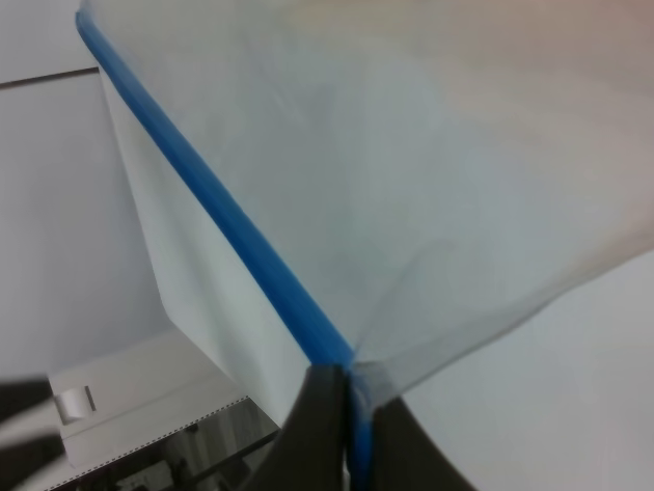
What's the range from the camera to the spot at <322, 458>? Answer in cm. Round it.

It's about 8 centimeters away.

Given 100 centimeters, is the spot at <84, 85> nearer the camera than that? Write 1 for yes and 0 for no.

1

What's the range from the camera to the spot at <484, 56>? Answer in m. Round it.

Roughly 0.22 meters from the viewpoint.

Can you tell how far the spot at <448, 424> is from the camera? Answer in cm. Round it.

Somewhere near 28 centimeters.

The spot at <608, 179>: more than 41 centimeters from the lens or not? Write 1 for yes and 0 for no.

0

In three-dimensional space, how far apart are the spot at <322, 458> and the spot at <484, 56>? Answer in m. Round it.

Just about 0.17 meters.

